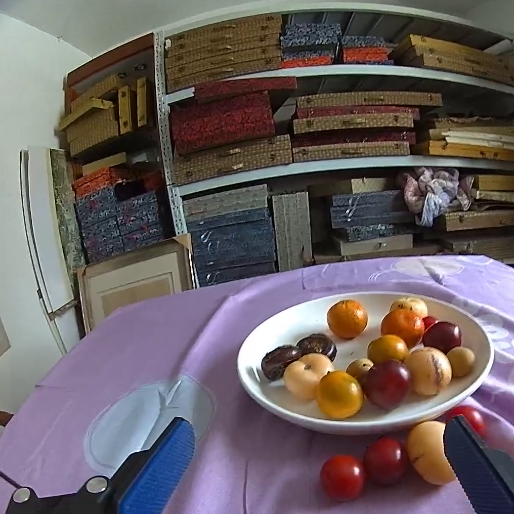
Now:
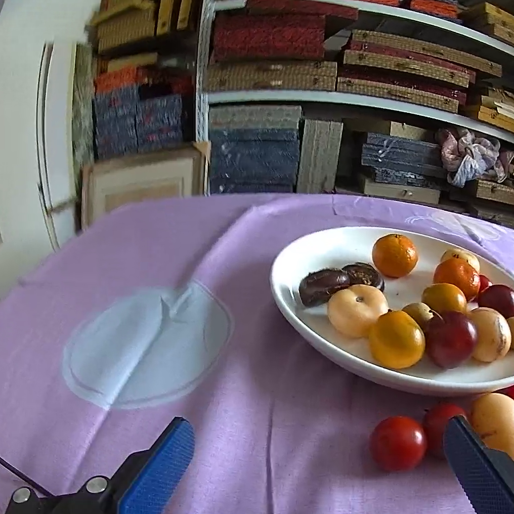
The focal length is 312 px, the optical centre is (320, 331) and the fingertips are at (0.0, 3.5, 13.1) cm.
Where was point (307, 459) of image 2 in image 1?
[273, 499]
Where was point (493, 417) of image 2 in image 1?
[420, 443]
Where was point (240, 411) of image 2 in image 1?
[222, 470]
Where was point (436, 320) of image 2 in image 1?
[372, 371]
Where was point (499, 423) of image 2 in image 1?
[425, 447]
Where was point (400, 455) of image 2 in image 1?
[343, 487]
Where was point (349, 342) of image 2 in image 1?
[306, 403]
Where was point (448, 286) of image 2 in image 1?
[388, 337]
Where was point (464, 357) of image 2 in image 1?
[402, 396]
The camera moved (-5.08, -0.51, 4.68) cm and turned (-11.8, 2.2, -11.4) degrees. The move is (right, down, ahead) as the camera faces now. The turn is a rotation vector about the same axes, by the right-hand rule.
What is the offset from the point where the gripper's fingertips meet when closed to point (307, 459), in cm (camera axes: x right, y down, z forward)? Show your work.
Same point in image 1: (273, 499)
Lens distortion: too large to triangulate
Depth by eye: about 16.2 cm
Right of the camera: about -0.7 cm
Down from the camera: about 7.1 cm
Offset = (right, down, depth) - fingertips = (-0.7, 7.1, 16.2) - (0.0, 3.5, 13.1) = (-0.7, 3.6, 3.1) cm
Would the fingertips close on that exact spot? no
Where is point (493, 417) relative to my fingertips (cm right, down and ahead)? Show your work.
Same point in image 1: (420, 443)
Lens distortion: too large to triangulate
Depth by eye: about 15.1 cm
Right of the camera: about 9.7 cm
Down from the camera: about 4.8 cm
Offset = (right, down, depth) - fingertips = (9.7, 4.8, 15.1) - (0.0, 3.5, 13.1) = (9.7, 1.3, 2.0) cm
Would the fingertips close on that exact spot? no
